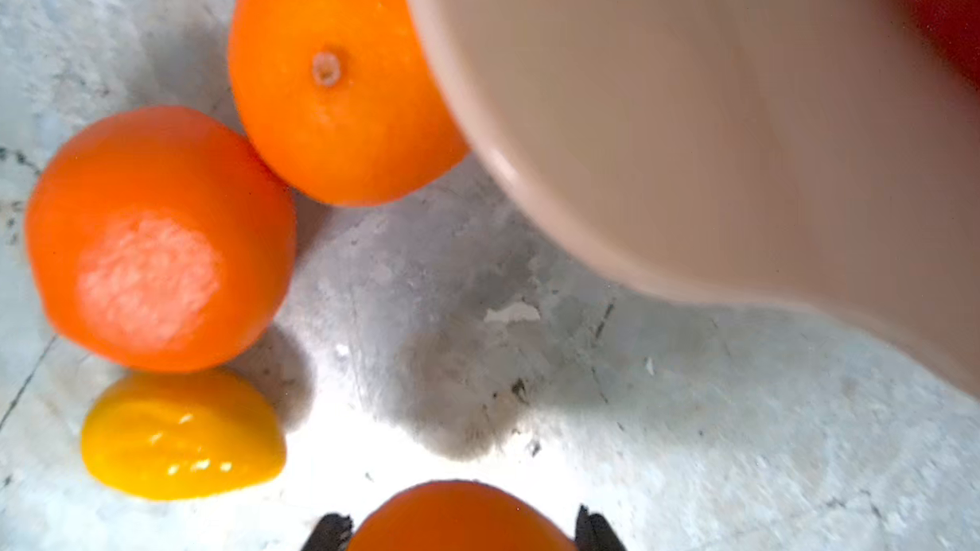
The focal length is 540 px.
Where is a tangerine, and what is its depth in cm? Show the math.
Position in the image: (160, 215)
Opposite edges: (96, 353), (224, 126)
Size in the image = sqrt((224 - 96)**2 + (353 - 126)**2) = 261 px
Actual size ~ 4.1 cm
Distance from the camera = focal length * actual size / size in the image = 540 * 4.1 / 261 = 8.5 cm
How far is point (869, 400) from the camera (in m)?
0.117
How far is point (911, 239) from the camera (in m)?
0.069
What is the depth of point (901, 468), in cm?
12.1
